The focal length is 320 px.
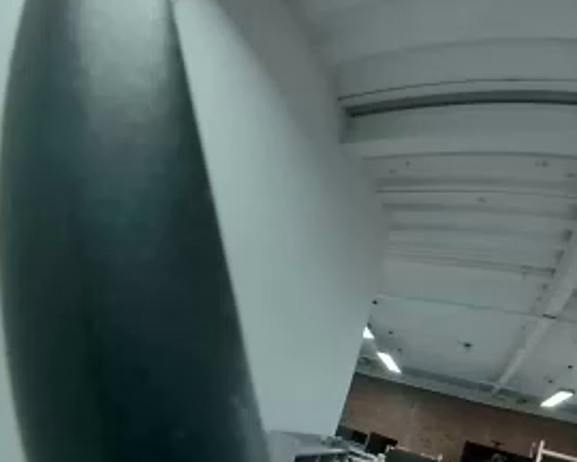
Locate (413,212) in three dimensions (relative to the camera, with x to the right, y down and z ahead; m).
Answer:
(0.931, -0.165, 2.459)

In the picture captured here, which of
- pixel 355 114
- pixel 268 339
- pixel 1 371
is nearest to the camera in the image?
pixel 1 371

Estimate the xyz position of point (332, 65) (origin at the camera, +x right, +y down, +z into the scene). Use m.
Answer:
(0.221, -0.832, 1.654)

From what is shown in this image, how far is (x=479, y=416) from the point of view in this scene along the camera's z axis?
4554mm

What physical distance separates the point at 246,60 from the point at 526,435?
247.84 inches

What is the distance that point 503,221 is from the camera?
7.030 ft

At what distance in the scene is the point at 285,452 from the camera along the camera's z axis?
1025mm

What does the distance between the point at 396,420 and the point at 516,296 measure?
3329 millimetres

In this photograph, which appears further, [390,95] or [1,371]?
[390,95]

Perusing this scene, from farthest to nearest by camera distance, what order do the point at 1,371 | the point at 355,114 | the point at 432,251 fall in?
the point at 432,251, the point at 355,114, the point at 1,371

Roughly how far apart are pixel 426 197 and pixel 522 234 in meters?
0.75

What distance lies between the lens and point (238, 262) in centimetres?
109.1

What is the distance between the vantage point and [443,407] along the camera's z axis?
4.88m

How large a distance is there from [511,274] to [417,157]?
1.47 metres

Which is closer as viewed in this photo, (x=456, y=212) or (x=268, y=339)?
(x=268, y=339)

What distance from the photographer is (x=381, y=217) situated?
251.0cm

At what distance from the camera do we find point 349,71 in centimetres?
165.9

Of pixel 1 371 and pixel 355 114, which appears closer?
pixel 1 371

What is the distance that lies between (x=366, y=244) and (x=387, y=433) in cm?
417.7

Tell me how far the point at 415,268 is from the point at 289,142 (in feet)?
7.09

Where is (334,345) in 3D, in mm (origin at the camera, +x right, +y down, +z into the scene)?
(279, 649, 1793)

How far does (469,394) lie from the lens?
4.74m

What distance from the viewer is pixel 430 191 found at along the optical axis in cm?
220.6
